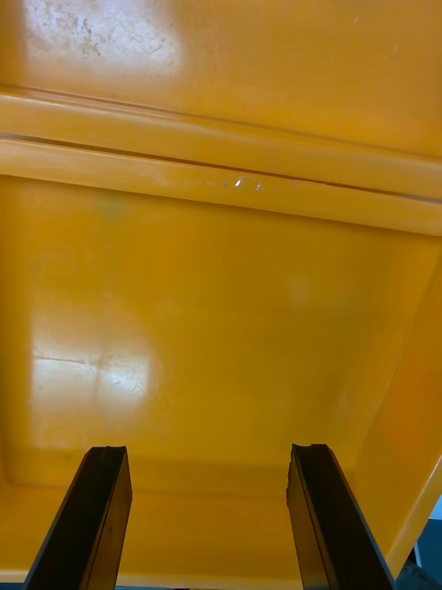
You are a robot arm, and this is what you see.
Measured from the camera, the closer of the point at (201, 21) and the point at (353, 385) is the point at (201, 21).
Looking through the camera, the point at (231, 528) is about 30.3 cm away.
Taking depth into account, the point at (399, 75) and the point at (231, 528) are 35.0 cm apart.
